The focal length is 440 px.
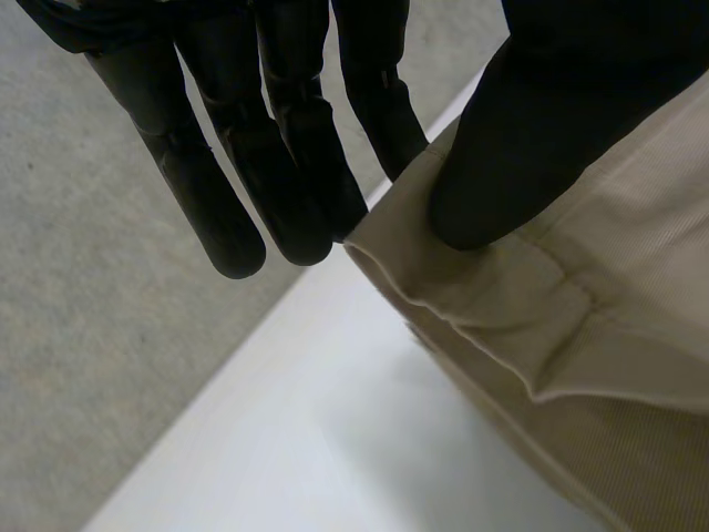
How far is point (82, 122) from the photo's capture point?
49.5cm

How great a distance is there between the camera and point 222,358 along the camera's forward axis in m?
0.576

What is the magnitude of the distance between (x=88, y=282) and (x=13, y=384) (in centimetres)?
13.3

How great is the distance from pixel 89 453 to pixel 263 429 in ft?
0.944

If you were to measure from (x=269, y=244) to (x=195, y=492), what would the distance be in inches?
12.70

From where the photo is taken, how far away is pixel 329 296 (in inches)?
19.04

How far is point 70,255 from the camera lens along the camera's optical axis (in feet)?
1.623

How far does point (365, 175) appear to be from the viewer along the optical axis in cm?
66.1

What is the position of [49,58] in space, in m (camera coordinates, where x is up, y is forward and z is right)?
(0.235, 0.479, -0.340)

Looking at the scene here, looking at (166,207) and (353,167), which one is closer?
(166,207)

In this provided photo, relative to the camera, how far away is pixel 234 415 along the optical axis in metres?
0.437

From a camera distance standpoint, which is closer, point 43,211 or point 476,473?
point 476,473

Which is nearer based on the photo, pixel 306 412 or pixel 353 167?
pixel 306 412

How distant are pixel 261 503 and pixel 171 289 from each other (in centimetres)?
33.0

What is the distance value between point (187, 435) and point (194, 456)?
0.207 feet

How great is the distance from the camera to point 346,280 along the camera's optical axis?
1.577 feet

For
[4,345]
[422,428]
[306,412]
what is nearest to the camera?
[422,428]

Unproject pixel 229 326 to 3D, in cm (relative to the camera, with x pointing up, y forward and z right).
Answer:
(-7.5, 57.9, -16.7)

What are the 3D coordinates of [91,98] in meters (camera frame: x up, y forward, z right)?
(0.198, 0.498, -0.305)

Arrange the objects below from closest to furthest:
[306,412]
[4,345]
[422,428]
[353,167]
[422,428]
[306,412]
[4,345]
[353,167]

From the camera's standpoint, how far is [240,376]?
19.73 inches

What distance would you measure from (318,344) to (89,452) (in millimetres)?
331

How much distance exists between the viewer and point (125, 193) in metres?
0.518
